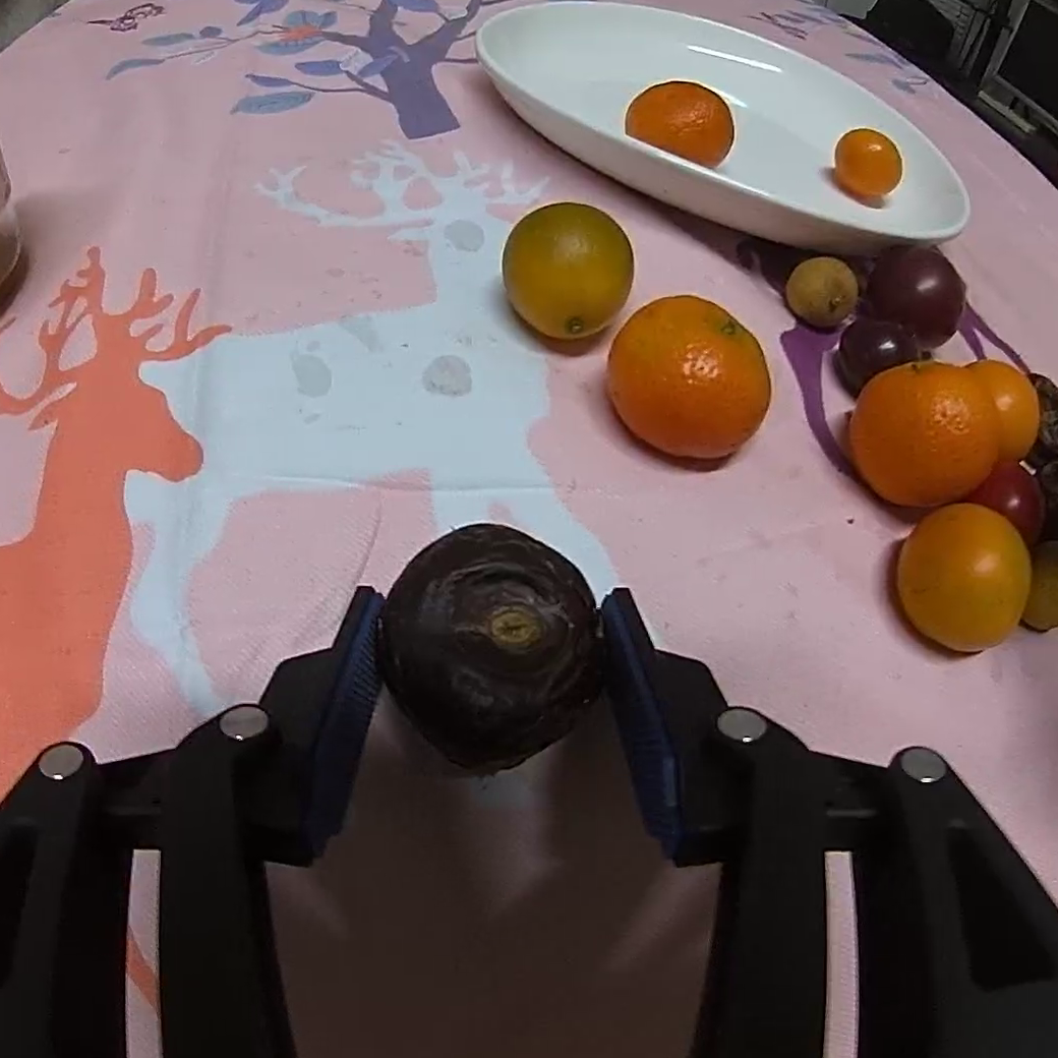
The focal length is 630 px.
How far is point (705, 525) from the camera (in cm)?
14.5
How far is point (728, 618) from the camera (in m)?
0.13
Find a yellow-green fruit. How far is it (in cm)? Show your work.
Position in the image: (570, 258)
Opposite edges: (503, 271), (633, 271)
Size in pixels = 633 - 503 = 130 px
Physical size ~ 3.6 cm
Depth = focal length * physical size / size in pixels = 630 * 3.6 / 130 = 17.4 cm
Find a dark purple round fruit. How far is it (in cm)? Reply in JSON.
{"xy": [915, 290], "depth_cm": 17.6}
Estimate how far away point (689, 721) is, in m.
0.08
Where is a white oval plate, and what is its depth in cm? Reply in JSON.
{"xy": [570, 65], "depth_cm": 29.3}
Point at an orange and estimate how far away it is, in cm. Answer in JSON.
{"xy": [689, 377], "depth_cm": 13.9}
